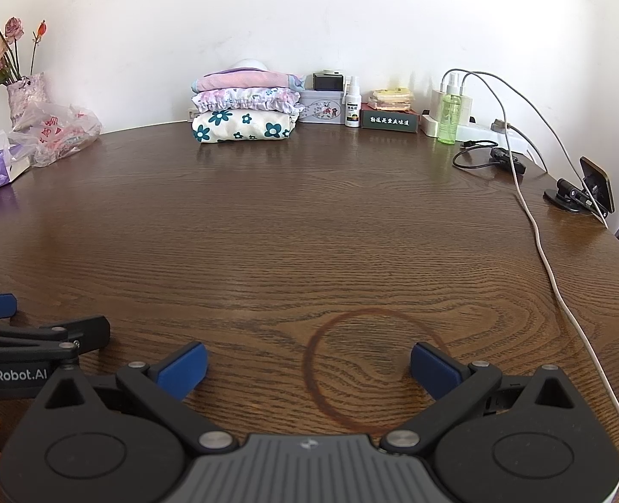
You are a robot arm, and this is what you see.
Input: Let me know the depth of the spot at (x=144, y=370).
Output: 87 millimeters
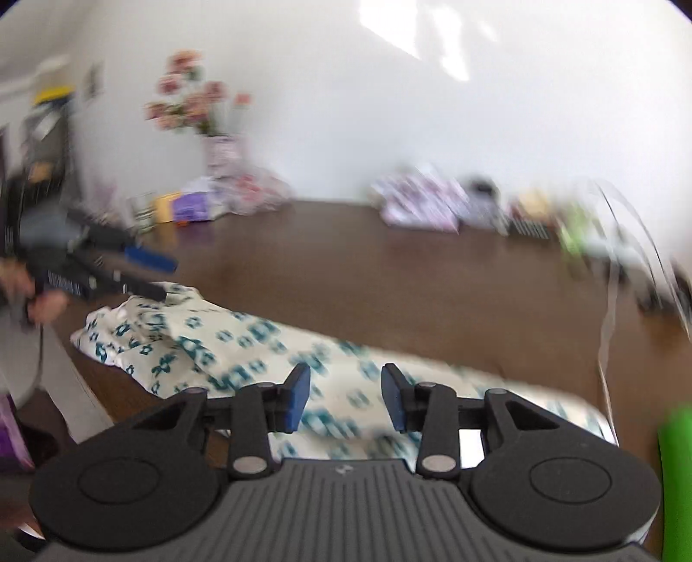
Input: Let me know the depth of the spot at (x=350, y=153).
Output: 869 millimeters
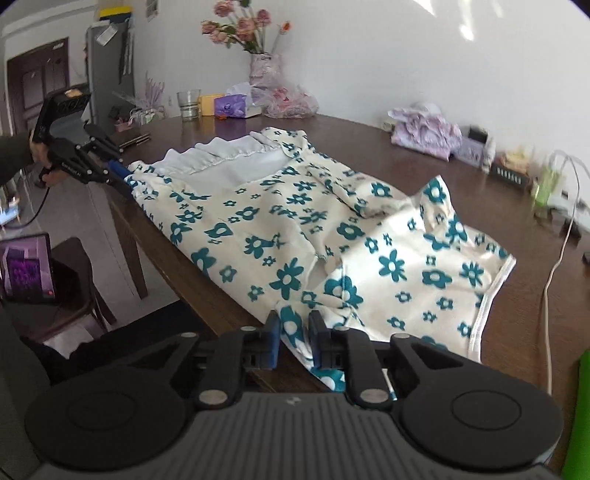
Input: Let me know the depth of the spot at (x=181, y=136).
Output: 666 millimeters
